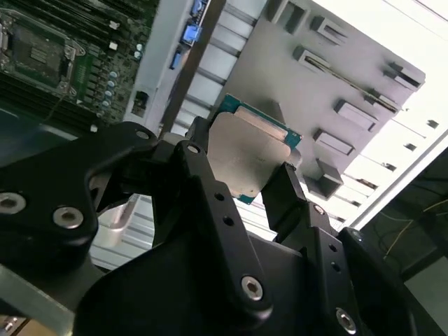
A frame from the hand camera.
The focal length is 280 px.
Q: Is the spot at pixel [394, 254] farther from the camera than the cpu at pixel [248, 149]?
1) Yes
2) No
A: 1
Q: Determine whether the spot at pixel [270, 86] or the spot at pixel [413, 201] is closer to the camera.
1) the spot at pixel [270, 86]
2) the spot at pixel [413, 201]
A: 1
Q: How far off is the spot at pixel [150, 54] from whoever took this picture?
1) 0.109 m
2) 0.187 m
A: 2
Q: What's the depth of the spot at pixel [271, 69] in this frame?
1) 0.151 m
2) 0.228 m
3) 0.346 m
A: 3
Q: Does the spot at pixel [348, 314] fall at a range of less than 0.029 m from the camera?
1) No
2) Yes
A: 1
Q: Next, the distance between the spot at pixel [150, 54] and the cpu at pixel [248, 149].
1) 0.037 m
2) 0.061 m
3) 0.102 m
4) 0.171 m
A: 3
